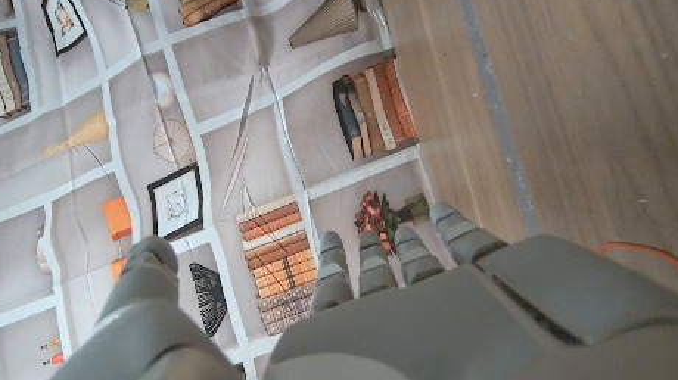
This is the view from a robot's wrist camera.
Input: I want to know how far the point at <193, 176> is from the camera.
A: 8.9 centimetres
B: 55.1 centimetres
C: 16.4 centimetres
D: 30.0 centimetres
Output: B
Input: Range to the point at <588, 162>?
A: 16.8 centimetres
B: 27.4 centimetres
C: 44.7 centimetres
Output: A
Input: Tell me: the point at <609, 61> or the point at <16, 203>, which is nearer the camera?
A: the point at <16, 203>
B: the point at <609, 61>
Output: B
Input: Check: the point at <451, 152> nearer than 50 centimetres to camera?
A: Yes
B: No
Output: A
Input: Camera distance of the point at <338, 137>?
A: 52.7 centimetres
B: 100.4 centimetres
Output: A
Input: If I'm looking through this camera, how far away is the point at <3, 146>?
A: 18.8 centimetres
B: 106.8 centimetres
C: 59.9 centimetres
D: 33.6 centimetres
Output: C
